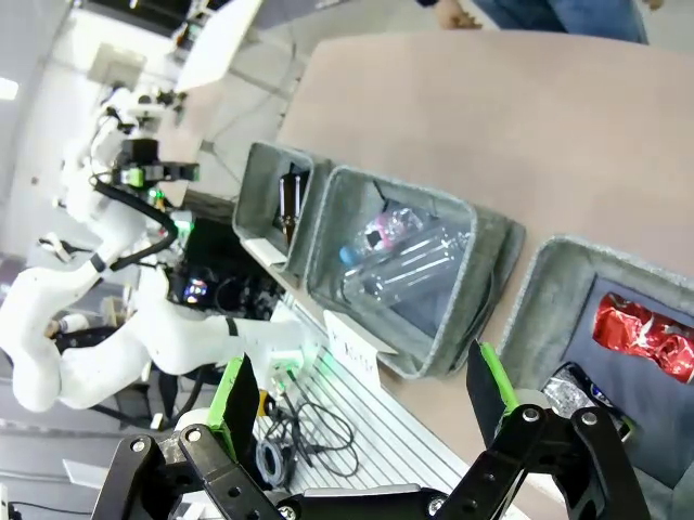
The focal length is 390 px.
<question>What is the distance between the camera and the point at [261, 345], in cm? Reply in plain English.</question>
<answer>Depth: 93.5 centimeters.</answer>
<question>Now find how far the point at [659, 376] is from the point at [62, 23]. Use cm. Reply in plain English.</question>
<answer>Roughly 613.7 centimeters in a straight line.</answer>
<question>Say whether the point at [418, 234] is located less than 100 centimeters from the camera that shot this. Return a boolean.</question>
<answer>true</answer>
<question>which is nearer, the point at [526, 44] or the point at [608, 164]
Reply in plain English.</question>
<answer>The point at [608, 164] sits closer.</answer>
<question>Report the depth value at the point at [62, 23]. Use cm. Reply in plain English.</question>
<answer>Approximately 347.9 centimeters.</answer>
